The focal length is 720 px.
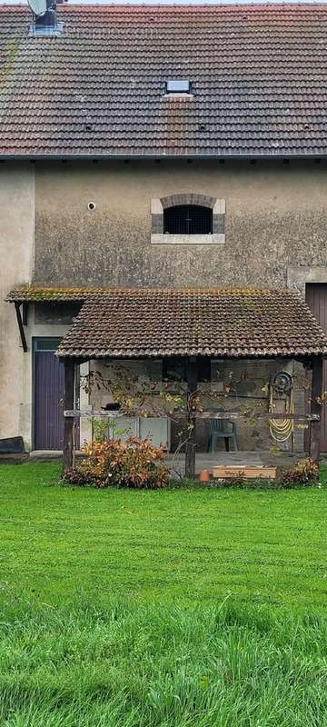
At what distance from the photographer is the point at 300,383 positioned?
485 inches

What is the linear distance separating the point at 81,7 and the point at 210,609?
14593 millimetres

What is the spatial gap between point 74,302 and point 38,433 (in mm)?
2539

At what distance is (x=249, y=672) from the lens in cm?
366

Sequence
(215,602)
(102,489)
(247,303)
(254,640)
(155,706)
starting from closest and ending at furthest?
(155,706) → (254,640) → (215,602) → (102,489) → (247,303)

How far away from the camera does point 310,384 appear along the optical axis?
11.0 meters

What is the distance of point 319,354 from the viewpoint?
31.4 feet

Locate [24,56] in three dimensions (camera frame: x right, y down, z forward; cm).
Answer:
(-277, -610, 1435)

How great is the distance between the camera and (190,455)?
9.87 metres

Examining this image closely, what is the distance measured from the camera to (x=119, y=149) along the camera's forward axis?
12.3m

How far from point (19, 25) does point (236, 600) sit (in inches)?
551

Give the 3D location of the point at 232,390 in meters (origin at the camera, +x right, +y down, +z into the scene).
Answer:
(1.16, 0.45, 12.16)

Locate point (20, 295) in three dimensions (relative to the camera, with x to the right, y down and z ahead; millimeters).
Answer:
(-2335, -1104, 11773)

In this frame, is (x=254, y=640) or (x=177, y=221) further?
(x=177, y=221)

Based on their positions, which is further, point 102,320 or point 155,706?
point 102,320

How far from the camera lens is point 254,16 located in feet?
49.6

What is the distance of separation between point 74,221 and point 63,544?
25.0ft

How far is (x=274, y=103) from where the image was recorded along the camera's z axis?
13047 millimetres

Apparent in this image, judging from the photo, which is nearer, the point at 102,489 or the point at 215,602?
the point at 215,602

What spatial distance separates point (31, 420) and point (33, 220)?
3505 mm

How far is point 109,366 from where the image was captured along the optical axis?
12.5m

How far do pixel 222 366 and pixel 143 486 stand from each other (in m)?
3.61

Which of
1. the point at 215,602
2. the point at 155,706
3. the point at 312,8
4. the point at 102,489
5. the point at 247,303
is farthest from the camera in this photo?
the point at 312,8
